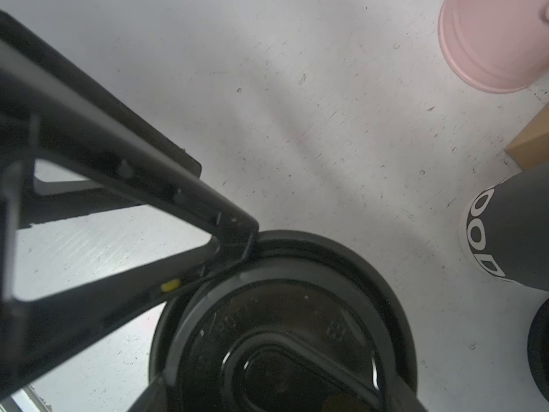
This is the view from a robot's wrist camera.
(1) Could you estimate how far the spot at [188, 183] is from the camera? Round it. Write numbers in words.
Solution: eight centimetres
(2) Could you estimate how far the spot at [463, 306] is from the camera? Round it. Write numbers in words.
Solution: twenty-two centimetres
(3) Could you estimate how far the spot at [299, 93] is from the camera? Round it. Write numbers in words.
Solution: twenty-three centimetres
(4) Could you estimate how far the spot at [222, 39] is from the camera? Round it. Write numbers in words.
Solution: twenty-three centimetres
